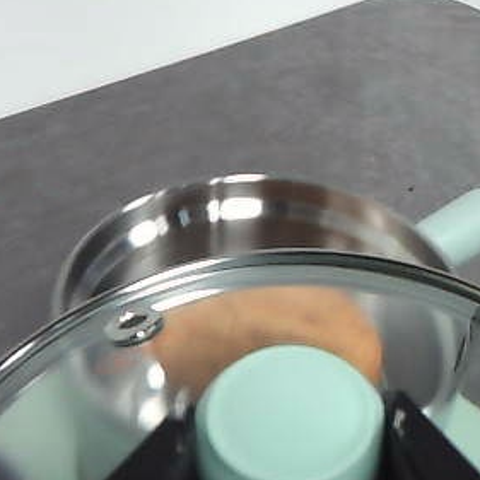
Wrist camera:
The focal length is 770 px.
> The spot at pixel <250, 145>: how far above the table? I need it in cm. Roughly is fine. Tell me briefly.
Its height is 0 centimetres.
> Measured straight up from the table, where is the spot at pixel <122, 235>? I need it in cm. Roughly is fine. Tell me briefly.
It's 13 centimetres up.
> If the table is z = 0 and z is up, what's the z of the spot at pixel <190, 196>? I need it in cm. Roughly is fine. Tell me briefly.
It's 14 centimetres up.
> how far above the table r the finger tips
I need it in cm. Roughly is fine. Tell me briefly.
The drop is 24 centimetres.
